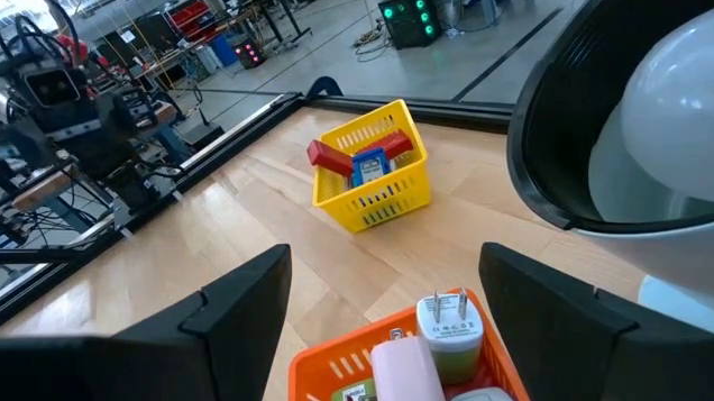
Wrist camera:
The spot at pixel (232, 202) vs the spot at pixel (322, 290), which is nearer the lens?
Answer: spot at pixel (322, 290)
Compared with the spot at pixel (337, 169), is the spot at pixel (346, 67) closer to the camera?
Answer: No
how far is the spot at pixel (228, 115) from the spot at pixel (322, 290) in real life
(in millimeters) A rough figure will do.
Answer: 4609
